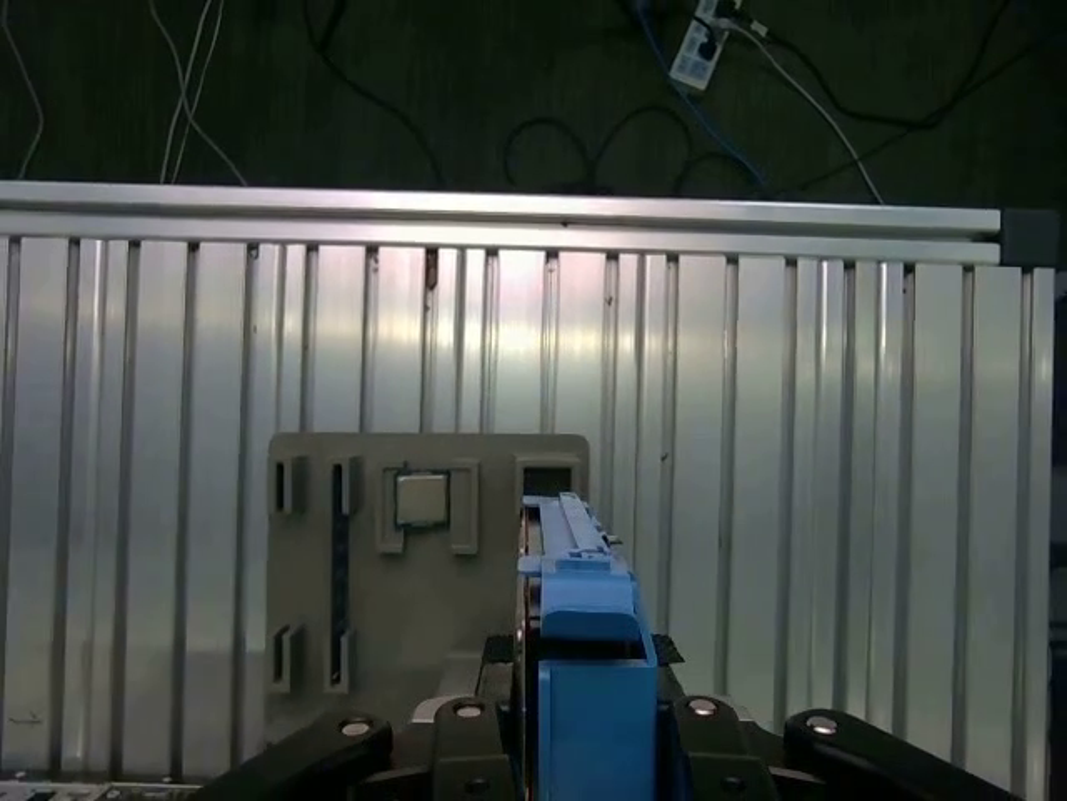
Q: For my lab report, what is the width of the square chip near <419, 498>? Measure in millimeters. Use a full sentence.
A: Measured across, the square chip near <419, 498> comes to 31 millimeters.
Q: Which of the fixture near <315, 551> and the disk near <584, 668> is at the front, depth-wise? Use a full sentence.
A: Comparing the fixture near <315, 551> and the disk near <584, 668>, the smaller distance from the camera belongs to the disk.
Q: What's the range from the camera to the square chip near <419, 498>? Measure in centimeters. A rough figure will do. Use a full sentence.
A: The z-distance from the camera to the square chip near <419, 498> is 42 centimeters.
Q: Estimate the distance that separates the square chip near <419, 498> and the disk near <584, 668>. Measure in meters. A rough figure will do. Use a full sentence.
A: The disk near <584, 668> lies at a distance from the square chip near <419, 498> of about 0.31 meters.
